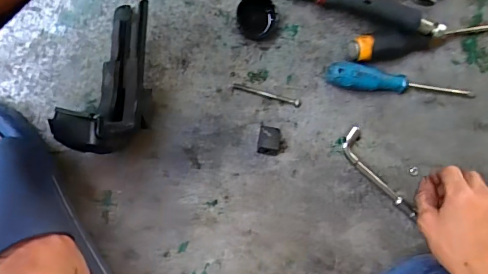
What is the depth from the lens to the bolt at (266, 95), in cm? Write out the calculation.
Edge pixels: (232, 84), (300, 104)
Physical size across the line of sight ≈ 7.9 cm
Size in the image = √((300 − 232)² + (104 − 84)²) = 71 px
Focal length ≈ 410 px
Distance = focal length × physical size ÷ size in the image = 410 × 7.9 ÷ 71 = 45.6 cm
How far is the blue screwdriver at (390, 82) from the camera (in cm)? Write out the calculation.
Edge pixels: (326, 67), (473, 97)
Physical size across the line of sight ≈ 16.9 cm
Size in the image = √((473 − 326)² + (97 − 67)²) = 150 px
Distance = focal length × physical size ÷ size in the image = 410 × 16.9 ÷ 150 = 46.2 cm
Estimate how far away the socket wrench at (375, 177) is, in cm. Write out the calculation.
Edge pixels: (350, 129), (414, 222)
Physical size across the line of sight ≈ 13.3 cm
Size in the image = √((414 − 350)² + (222 − 129)²) = 113 px
Distance = focal length × physical size ÷ size in the image = 410 × 13.3 ÷ 113 = 48.3 cm
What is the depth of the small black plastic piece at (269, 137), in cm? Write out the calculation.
Edge pixels: (272, 127), (267, 154)
Physical size across the line of sight ≈ 3.1 cm
Size in the image = √((272 − 267)² + (154 − 127)²) = 27 px
Distance = focal length × physical size ÷ size in the image = 410 × 3.1 ÷ 27 = 47.1 cm
